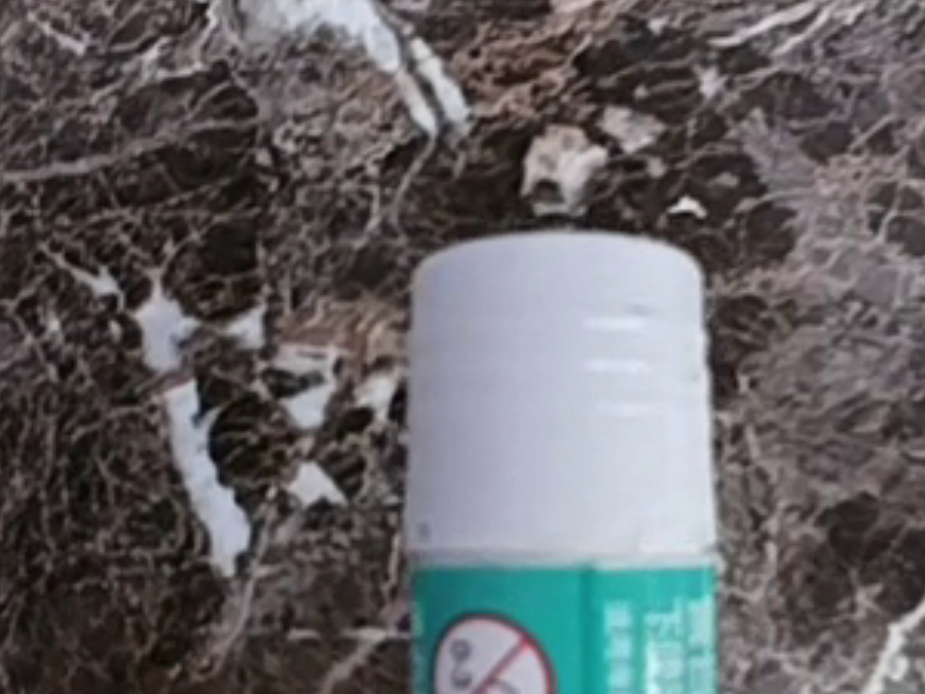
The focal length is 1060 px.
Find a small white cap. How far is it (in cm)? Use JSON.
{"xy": [559, 427], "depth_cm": 7.3}
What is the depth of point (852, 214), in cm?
18.5
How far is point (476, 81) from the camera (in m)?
0.16
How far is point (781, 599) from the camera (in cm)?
16.1
